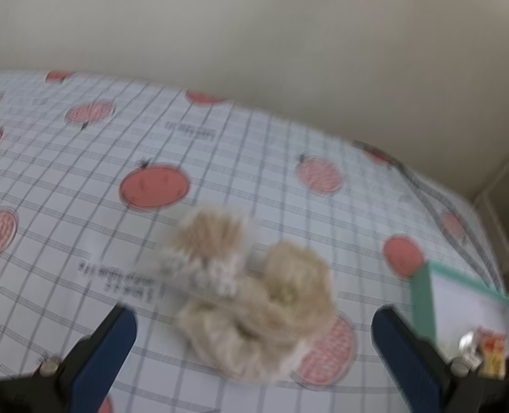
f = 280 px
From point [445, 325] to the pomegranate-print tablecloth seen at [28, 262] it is 42.0cm.
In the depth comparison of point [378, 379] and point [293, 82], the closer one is point [378, 379].
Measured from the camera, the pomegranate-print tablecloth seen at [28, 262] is 17.4cm away.
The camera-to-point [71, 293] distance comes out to 17.3cm.
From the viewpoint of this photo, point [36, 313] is 15.1cm away.
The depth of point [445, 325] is 23.7cm.
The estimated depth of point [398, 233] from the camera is 31.7cm.
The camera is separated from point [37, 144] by 26.1cm.
